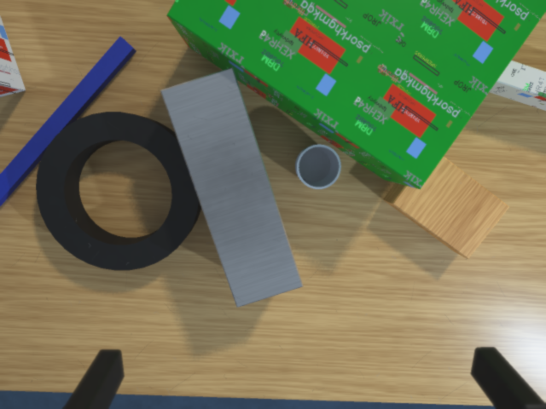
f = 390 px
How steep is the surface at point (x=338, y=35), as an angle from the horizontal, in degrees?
Approx. 0 deg
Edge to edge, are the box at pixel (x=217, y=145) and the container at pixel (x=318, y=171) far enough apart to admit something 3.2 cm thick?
Nope
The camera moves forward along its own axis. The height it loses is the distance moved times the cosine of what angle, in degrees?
Approx. 9 deg
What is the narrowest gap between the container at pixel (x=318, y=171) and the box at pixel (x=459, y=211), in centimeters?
Approx. 4.6 cm
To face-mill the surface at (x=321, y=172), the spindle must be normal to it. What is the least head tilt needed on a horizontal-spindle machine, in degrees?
Approx. 89 deg
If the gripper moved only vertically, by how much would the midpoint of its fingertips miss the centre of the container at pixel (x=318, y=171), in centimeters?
Approx. 5.5 cm
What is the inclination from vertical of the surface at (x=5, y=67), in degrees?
Approx. 0 deg
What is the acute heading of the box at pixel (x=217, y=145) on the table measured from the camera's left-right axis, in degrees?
Approx. 72 deg
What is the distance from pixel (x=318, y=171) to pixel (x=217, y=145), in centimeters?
Approx. 9.6 cm
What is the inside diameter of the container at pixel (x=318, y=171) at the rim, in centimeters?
Approx. 2.9 cm
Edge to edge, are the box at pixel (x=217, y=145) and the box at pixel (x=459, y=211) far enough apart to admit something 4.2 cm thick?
Yep
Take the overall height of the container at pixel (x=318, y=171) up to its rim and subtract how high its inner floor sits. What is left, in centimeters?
Approx. 2.4 cm
